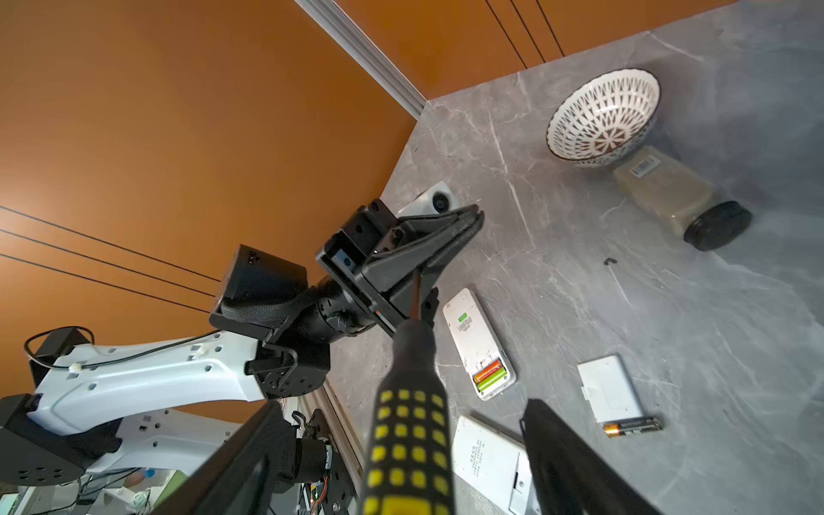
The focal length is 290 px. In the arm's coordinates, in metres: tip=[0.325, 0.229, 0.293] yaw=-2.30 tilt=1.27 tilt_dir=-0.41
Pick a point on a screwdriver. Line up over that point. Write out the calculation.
Screwdriver: pixel (410, 424)
Going straight down, the gripper lands at: (399, 414)
Gap right in the picture: about 0.014 m
Gap up in the picture: about -0.005 m
Picture right, in the arm's axes = (cos(yaw), sin(yaw)) = (cos(-2.30), sin(-2.30)) = (-0.666, -0.746)
Picture up, in the arm's axes = (-sin(yaw), cos(yaw)) = (0.746, -0.666)
Move = gap right * picture right + gap up * picture up = 0.014 * (-0.666, -0.746) + (-0.005) * (0.746, -0.666) = (-0.013, -0.007) m
New position = tip + move = (0.325, 0.229) + (-0.013, -0.007) = (0.312, 0.222) m
Distance to move = sqrt((-0.013)^2 + (-0.007)^2) = 0.015 m
Lined up to begin with (within 0.02 m)? 0.015 < 0.02, so yes
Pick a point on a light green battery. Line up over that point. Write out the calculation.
Light green battery: pixel (492, 380)
Going straight down, the gripper lands at: (399, 414)
Gap right in the picture: about -0.111 m (measured parallel to the ground, though from here the point appears right of the landing spot)
Gap up in the picture: about 0.083 m
Picture right, in the arm's axes = (cos(yaw), sin(yaw)) = (cos(-2.30), sin(-2.30)) = (-0.666, -0.746)
Picture up, in the arm's axes = (-sin(yaw), cos(yaw)) = (0.746, -0.666)
Move = gap right * picture right + gap up * picture up = -0.111 * (-0.666, -0.746) + 0.083 * (0.746, -0.666) = (0.136, 0.028) m
New position = tip + move = (0.325, 0.229) + (0.136, 0.028) = (0.461, 0.257) m
Distance to move = sqrt(0.136^2 + 0.028^2) = 0.139 m
Lined up to begin with (within 0.02 m)? 0.139 >= 0.02, so no
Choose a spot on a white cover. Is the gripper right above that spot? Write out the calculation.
White cover: pixel (608, 387)
Going straight down, the gripper lands at: (399, 414)
Gap right in the picture: about 0.006 m
Gap up in the picture: about 0.053 m
Picture right, in the arm's axes = (cos(yaw), sin(yaw)) = (cos(-2.30), sin(-2.30)) = (-0.666, -0.746)
Picture up, in the arm's axes = (-sin(yaw), cos(yaw)) = (0.746, -0.666)
Move = gap right * picture right + gap up * picture up = 0.006 * (-0.666, -0.746) + 0.053 * (0.746, -0.666) = (0.036, -0.040) m
New position = tip + move = (0.325, 0.229) + (0.036, -0.040) = (0.361, 0.189) m
Distance to move = sqrt(0.036^2 + (-0.040)^2) = 0.054 m
Lined up (within 0.02 m)? 0.054 >= 0.02, so no
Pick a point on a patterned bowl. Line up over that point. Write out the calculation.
Patterned bowl: pixel (575, 129)
Going straight down, the gripper lands at: (399, 414)
Gap right in the picture: about 0.091 m
Gap up in the picture: about 0.338 m
Picture right, in the arm's axes = (cos(yaw), sin(yaw)) = (cos(-2.30), sin(-2.30)) = (-0.666, -0.746)
Picture up, in the arm's axes = (-sin(yaw), cos(yaw)) = (0.746, -0.666)
Move = gap right * picture right + gap up * picture up = 0.091 * (-0.666, -0.746) + 0.338 * (0.746, -0.666) = (0.192, -0.293) m
New position = tip + move = (0.325, 0.229) + (0.192, -0.293) = (0.517, -0.064) m
Distance to move = sqrt(0.192^2 + (-0.293)^2) = 0.350 m
Lined up to begin with (within 0.02 m)? 0.350 >= 0.02, so no
